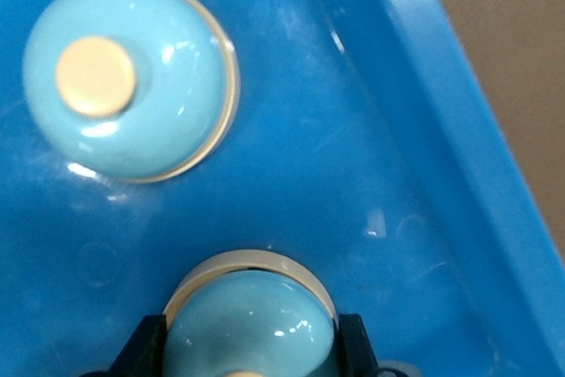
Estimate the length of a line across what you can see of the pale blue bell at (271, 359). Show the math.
True size ≈ 5.2 cm
Edge pixels: (164, 359), (336, 359)
Size in pixels = 336 - 164 = 172 px
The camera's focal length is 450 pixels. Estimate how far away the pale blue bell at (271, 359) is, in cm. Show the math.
Distance = focal length · true size / size in pixels = 450 · 5.2 / 172 = 13.6 cm
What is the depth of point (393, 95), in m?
0.143
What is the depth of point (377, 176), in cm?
16.0
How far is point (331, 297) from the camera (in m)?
0.167
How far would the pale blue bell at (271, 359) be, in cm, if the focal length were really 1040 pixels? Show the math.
Distance = focal length · true size / size in pixels = 1040 · 5.2 / 172 = 31.4 cm
